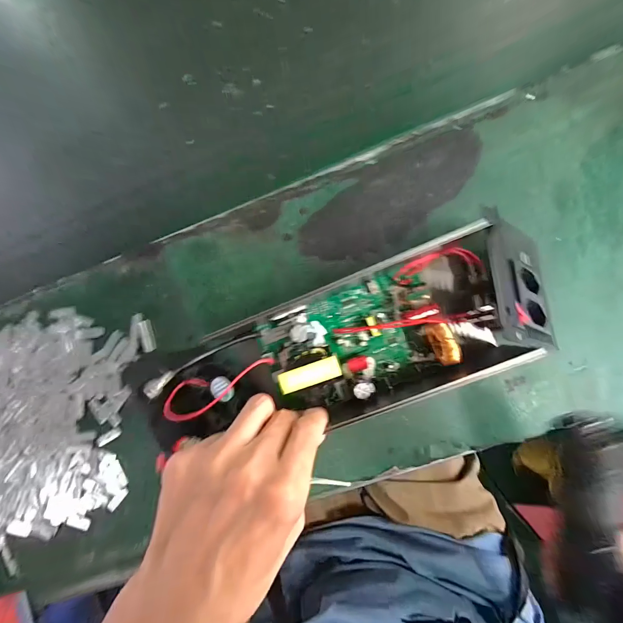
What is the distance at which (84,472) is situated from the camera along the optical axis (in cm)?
28.4

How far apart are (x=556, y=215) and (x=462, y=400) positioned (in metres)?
0.180

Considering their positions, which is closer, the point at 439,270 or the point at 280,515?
the point at 280,515

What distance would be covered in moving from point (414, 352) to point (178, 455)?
0.636 ft

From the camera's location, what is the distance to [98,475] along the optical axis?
28.1 cm

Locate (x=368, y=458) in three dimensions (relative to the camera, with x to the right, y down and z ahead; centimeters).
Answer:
(5.1, 13.3, 26.7)

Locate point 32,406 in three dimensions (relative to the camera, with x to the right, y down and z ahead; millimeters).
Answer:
(-284, 97, 293)

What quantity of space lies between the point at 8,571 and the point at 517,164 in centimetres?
62.2

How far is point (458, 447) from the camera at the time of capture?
0.851 feet

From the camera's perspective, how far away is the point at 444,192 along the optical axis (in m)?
0.270

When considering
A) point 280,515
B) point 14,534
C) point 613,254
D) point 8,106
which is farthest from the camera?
point 8,106

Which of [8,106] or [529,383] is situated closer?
[529,383]

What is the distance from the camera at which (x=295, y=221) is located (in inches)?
11.08

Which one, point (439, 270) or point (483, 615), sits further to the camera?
point (483, 615)

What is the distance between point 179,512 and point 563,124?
40.0cm

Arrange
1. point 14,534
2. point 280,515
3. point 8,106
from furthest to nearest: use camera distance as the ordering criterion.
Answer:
point 8,106 > point 14,534 > point 280,515

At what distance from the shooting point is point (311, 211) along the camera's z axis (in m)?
0.282

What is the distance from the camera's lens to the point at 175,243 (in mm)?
286

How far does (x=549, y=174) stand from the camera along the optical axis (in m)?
0.265

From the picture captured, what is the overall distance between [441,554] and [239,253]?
0.382 meters

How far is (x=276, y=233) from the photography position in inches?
11.10

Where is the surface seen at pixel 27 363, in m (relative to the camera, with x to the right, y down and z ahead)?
(-0.288, 0.053, 0.294)

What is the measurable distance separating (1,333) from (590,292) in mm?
557
